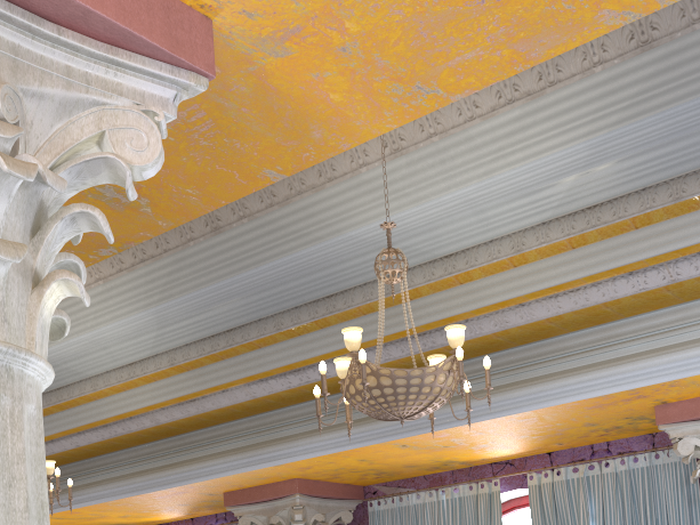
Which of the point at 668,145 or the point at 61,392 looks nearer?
the point at 668,145

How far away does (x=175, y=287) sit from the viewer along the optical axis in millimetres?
8201

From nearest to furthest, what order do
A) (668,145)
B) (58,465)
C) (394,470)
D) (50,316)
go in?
(50,316) < (668,145) < (394,470) < (58,465)

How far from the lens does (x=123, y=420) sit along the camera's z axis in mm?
9586

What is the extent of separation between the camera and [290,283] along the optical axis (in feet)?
25.9

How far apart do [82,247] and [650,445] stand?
5924 millimetres

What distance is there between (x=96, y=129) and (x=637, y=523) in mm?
6896

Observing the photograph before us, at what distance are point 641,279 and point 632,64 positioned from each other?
4.48ft

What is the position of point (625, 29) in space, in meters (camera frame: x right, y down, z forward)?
(1.50, -1.21, 5.87)

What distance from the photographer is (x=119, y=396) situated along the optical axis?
9423mm

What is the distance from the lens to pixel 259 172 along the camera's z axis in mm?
3561

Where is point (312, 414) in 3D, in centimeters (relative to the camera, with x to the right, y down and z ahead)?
(-35, 132, 884)

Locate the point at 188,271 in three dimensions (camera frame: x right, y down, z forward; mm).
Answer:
(-1251, 85, 8067)

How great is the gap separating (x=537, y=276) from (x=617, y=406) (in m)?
1.32

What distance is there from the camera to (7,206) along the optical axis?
7.71ft

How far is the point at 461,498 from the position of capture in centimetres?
932

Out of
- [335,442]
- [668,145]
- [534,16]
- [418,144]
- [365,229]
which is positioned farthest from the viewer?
[335,442]

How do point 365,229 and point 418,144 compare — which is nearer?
point 418,144

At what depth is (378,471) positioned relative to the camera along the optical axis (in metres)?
9.50

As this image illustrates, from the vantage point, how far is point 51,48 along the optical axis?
2.50 meters

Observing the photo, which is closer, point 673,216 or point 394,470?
point 673,216

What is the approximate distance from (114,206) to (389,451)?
17.1ft

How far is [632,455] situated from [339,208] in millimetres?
3430
